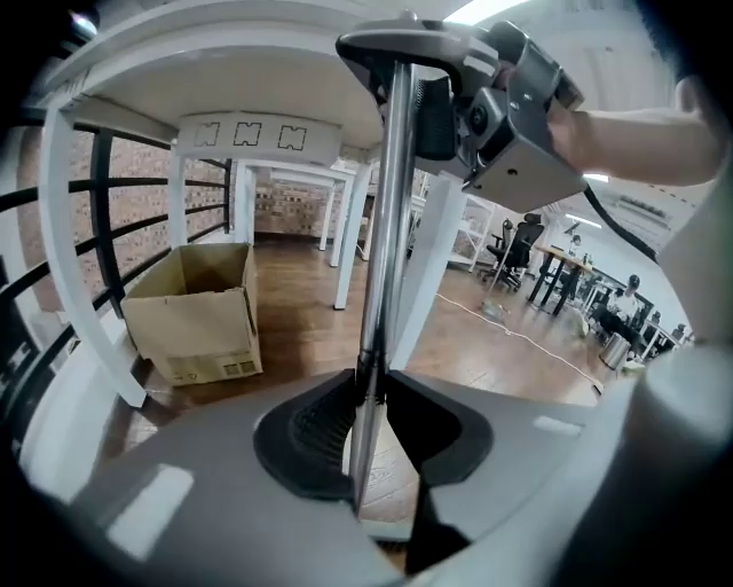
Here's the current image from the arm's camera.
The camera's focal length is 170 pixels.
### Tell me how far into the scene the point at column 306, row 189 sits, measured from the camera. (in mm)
Approximately 1606 millimetres

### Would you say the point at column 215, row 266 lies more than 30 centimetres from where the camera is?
Yes

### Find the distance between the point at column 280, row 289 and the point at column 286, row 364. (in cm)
Approximately 51.2 centimetres

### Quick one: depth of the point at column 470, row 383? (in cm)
Approximately 56.0 centimetres

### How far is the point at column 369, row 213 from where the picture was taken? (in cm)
Approximately 196.4 centimetres

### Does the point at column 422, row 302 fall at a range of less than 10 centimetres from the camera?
No

